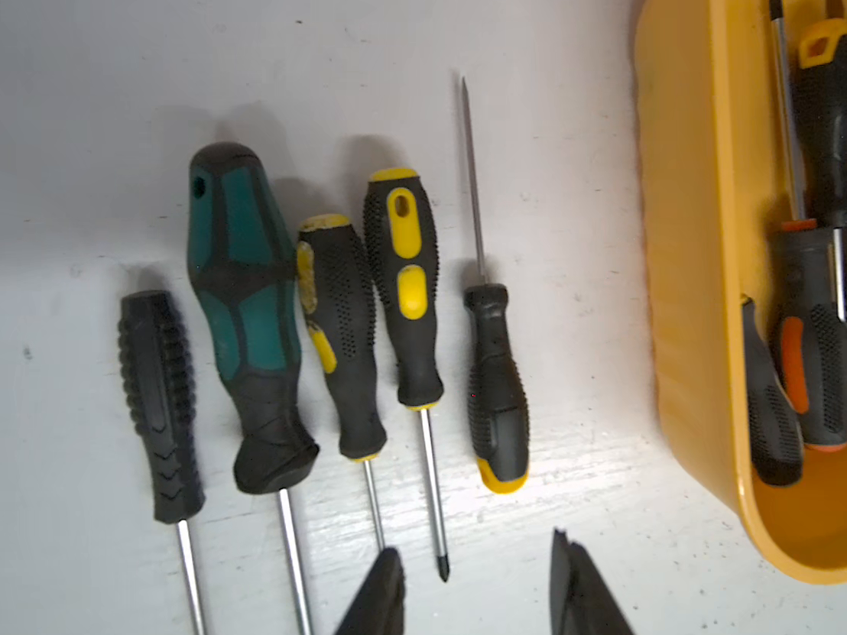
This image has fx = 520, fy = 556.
Q1. With respect to the gripper, is the black-handled screwdriver @ 153,337 located on the left or on the right?
A1. left

Q2. Along the approach direction, how far is the black-handled screwdriver @ 153,337 past the fingertips?
A2. 7.7 cm

